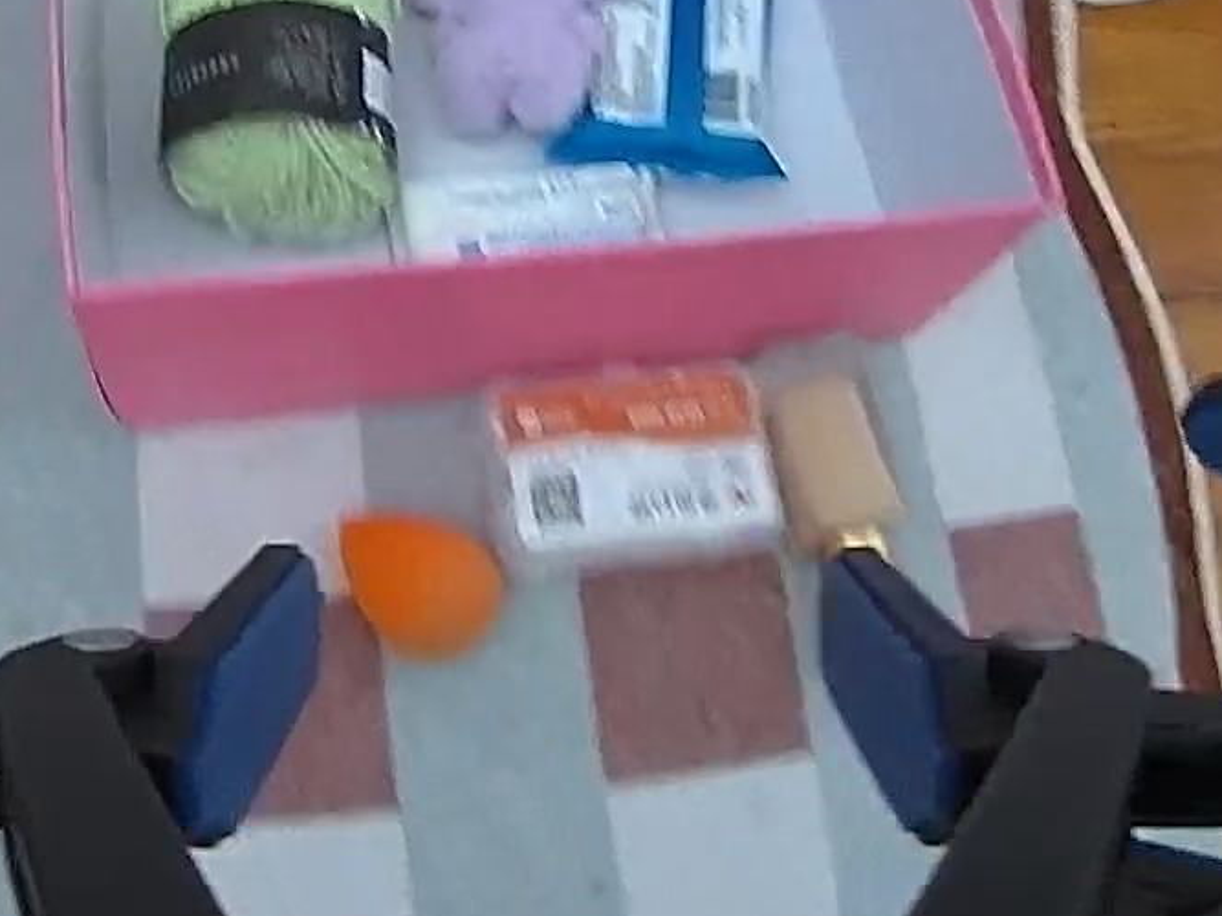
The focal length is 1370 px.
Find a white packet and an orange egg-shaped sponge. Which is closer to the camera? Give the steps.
White packet: pixel (537, 213), depth ≈ 45.0 cm
Orange egg-shaped sponge: pixel (422, 579), depth ≈ 38.3 cm
Depths: 38.3 < 45.0
Closer: orange egg-shaped sponge
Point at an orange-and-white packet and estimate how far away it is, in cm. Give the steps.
Location: (629, 479)
Edges: (503, 486), (767, 449)
Apparent span = √((767 - 503)² + (486 - 449)²) = 267 px
True span ≈ 8.4 cm
Depth = focal length · true span / apparent span = 1370 · 8.4 / 267 = 43.1 cm
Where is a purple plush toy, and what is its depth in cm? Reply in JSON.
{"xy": [510, 8], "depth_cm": 46.7}
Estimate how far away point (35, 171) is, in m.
0.452
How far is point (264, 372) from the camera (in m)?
0.389
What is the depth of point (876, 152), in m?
0.496
